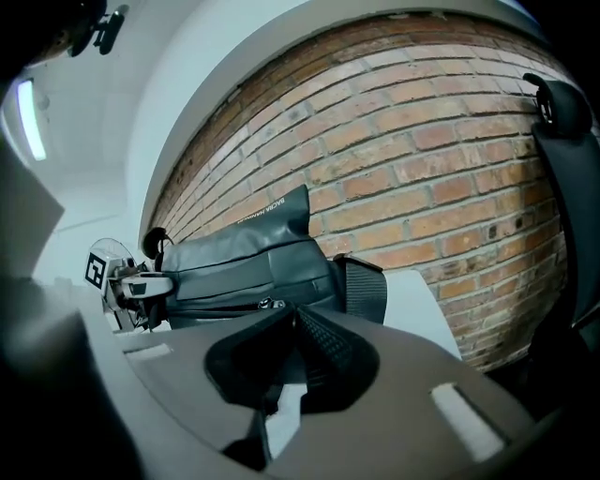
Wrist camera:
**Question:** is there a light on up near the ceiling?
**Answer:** yes, there's a bright tube light on at the upper left.

**Question:** Is the distance from the camera to the bag @ <233, 259> greater than the distance to the surface at <244, 118>? (Y/N)
**Answer:** N

**Question:** what is distance of the surface at <226, 214> to the camera
Answer in a sentence.
**Answer:** Looking through the camera, the surface at <226, 214> is about 19.2 inches away.

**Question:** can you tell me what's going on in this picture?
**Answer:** a fisheye camera looks past a gripper's dark fingers at a dark, leathery bag on a pale surface, with a brick wall behind it and a black-and-white square marker off to the left.

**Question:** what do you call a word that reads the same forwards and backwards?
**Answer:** a palindrome

**Question:** Tell me the distance from the viewpoint to the surface at <230, 173>. Answer in a sentence.
**Answer:** The depth of the surface at <230, 173> is 17.1 inches.

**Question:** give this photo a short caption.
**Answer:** a wide-angle gripper view of a dark bag lying against a brick wall.

